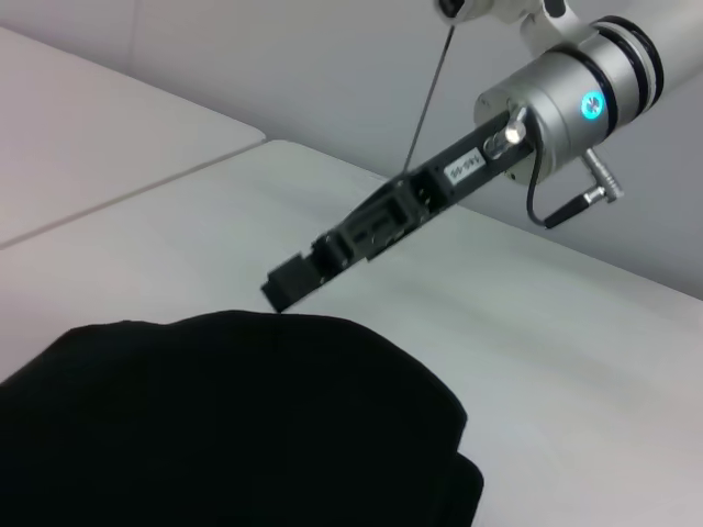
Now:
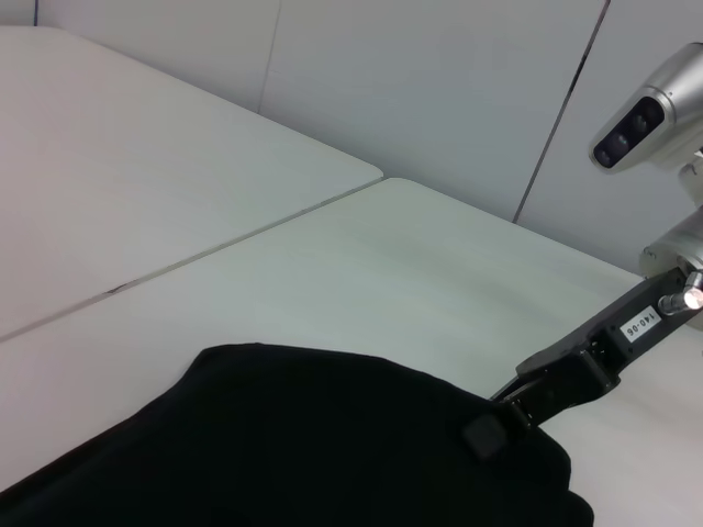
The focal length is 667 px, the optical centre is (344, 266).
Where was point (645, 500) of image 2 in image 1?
[522, 441]
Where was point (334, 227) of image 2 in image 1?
[210, 191]
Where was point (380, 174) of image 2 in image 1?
[262, 136]
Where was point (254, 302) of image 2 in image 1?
[115, 271]
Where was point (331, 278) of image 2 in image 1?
[204, 243]
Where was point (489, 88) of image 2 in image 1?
[367, 44]
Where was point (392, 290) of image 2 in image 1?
[272, 252]
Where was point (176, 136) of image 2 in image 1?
[30, 99]
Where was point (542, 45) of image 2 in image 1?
out of view
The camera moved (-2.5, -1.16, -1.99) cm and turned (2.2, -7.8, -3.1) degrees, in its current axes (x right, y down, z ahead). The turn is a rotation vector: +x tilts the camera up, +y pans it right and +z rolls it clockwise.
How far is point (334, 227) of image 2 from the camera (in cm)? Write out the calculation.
In image 1: (210, 191)
Lens distortion: small
Without the rotation = (210, 191) rotated by (-2.2, 7.8, 3.1) degrees = (306, 213)
Disparity in x = 306 − 334 = -28 px
Pixels from centre = 306 − 344 = -38 px
Depth = (focal length × move right − pixels from centre × move ahead) / disparity = (667 × (-2.5) − (-38) × (-1.99)) / (-28) = (-1667.5 − 75.62) / (-28) = -1743.12 / (-28) = 62.3 cm
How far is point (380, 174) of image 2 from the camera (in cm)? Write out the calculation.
In image 1: (262, 136)
Lens distortion: small
Without the rotation = (262, 136) rotated by (-2.2, 7.8, 3.1) degrees = (360, 161)
Disparity in x = 360 − 380 = -20 px
Pixels from centre = 360 − 344 = 16 px
Depth = (focal length × move right − pixels from centre × move ahead) / disparity = (667 × (-2.5) − 16 × (-1.99)) / (-20) = (-1667.5 − (-31.84)) / (-20) = -1635.66 / (-20) = 81.8 cm
